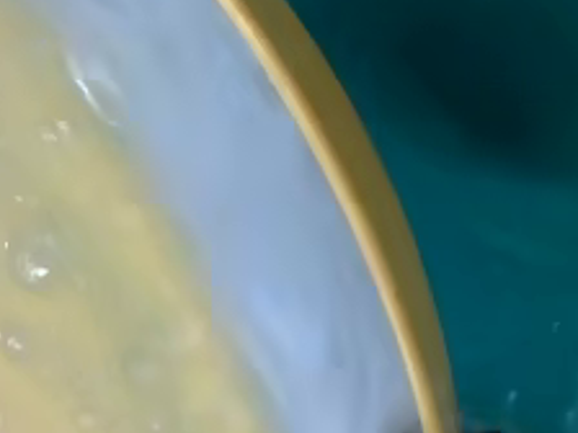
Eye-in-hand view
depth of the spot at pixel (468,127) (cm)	23
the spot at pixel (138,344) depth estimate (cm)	12
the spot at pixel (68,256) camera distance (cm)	12
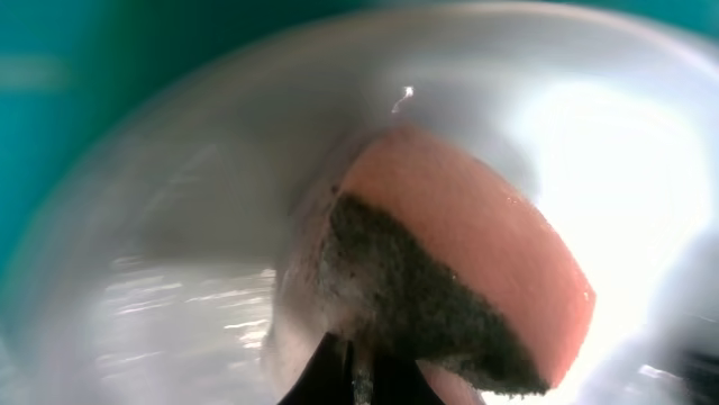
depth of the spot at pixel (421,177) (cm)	9
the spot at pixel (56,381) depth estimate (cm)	11
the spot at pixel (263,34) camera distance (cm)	8
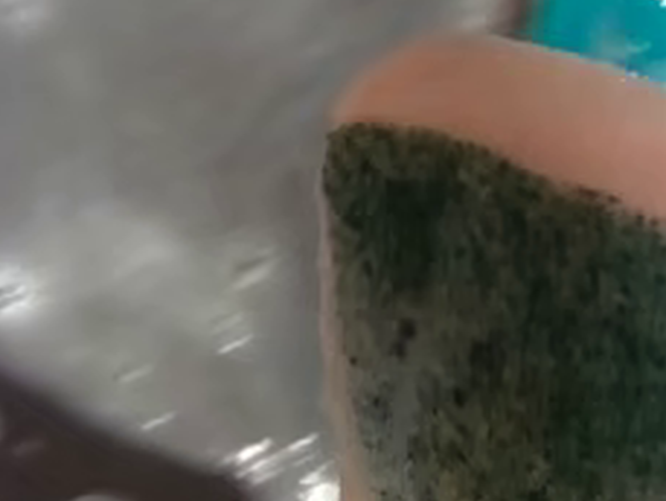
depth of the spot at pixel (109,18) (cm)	20
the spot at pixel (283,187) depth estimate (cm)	20
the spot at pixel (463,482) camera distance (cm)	9
